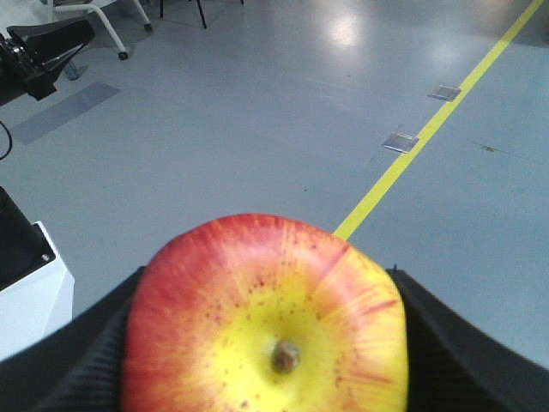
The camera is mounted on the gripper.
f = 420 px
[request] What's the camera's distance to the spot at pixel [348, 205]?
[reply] 161.0 cm
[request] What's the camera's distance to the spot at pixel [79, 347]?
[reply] 7.9 cm
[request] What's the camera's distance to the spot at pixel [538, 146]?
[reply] 170.9 cm
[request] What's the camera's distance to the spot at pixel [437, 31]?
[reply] 258.0 cm
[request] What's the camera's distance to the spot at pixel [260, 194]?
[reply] 172.0 cm
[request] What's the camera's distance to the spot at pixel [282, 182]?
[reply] 175.8 cm
